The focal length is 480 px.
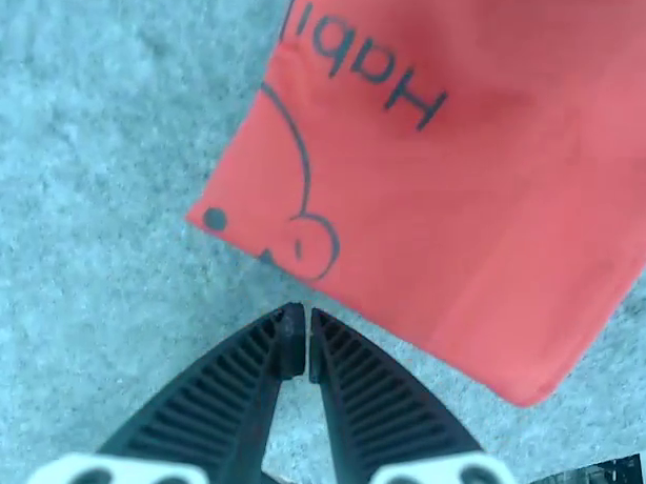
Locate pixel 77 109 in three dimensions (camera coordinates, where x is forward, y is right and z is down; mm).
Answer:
(213, -109, -59)

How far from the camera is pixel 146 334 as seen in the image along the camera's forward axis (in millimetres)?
251

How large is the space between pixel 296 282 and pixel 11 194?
0.462 feet

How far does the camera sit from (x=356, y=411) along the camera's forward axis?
9.3cm

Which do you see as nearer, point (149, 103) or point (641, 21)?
point (641, 21)

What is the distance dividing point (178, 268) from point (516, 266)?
0.157m

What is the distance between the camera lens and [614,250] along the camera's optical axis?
0.167 metres

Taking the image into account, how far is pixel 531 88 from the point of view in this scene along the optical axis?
15.9cm

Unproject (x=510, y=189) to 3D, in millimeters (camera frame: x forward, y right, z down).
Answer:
(167, 66, -18)

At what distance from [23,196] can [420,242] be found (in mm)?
185

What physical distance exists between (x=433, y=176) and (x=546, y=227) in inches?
1.70

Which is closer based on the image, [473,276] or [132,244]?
[473,276]

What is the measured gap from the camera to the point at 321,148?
0.168 m

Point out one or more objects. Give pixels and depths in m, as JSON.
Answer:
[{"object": "printed red shirt", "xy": [465, 167], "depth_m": 0.167}]

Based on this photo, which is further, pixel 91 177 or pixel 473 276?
pixel 91 177

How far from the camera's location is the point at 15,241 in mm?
233

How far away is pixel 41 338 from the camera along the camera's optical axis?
0.251 meters

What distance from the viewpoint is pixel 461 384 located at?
26.6 centimetres
